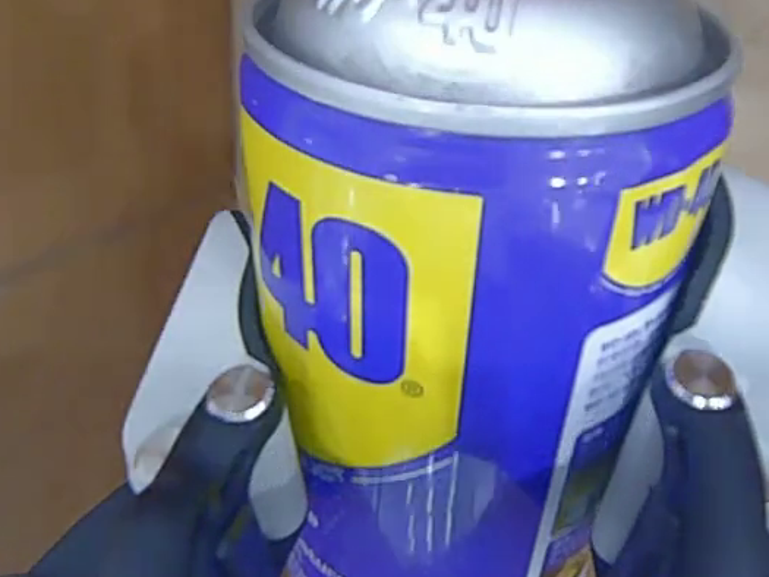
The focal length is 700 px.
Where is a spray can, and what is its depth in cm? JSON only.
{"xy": [487, 109], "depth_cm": 7.0}
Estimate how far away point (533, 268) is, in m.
0.077
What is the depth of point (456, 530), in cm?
9.9
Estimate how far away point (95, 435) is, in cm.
16.7
